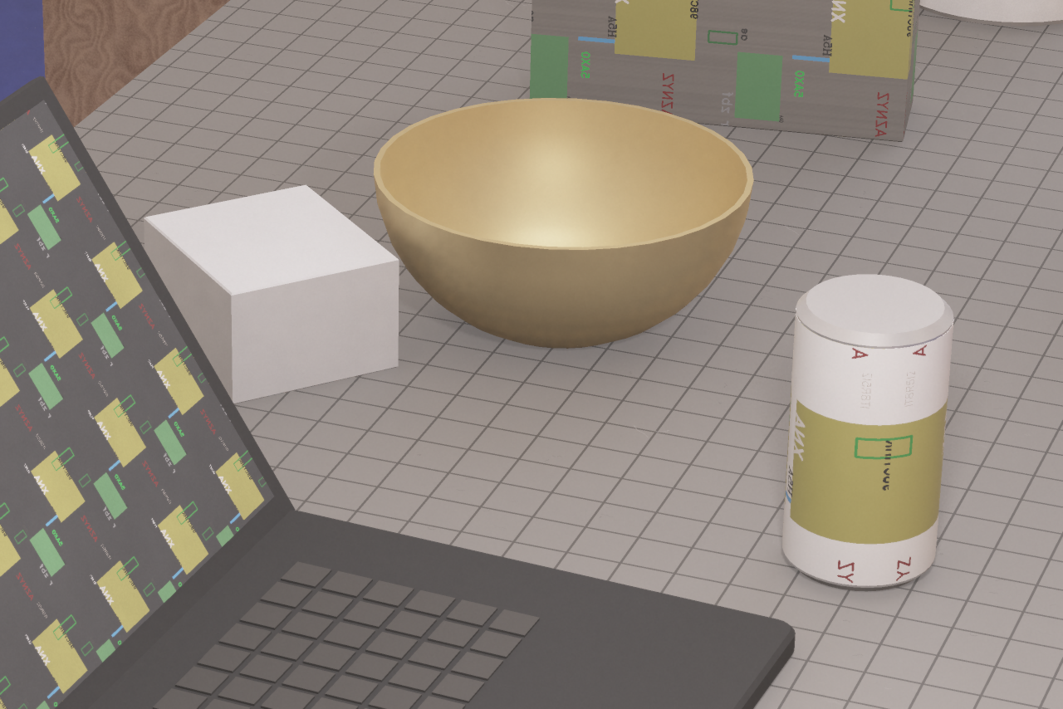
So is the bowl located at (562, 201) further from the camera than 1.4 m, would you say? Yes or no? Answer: Yes.
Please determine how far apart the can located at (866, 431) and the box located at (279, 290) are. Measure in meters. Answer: Looks like 0.31 m.
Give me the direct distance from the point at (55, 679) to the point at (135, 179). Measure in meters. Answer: It comes to 0.55 m.
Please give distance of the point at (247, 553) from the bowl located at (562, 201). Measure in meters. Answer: My estimate is 0.37 m.
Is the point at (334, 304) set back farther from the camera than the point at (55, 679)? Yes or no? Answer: Yes.
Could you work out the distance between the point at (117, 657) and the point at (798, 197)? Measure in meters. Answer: Around 0.60 m, point to point.
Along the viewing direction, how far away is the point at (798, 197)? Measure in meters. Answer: About 2.03 m.
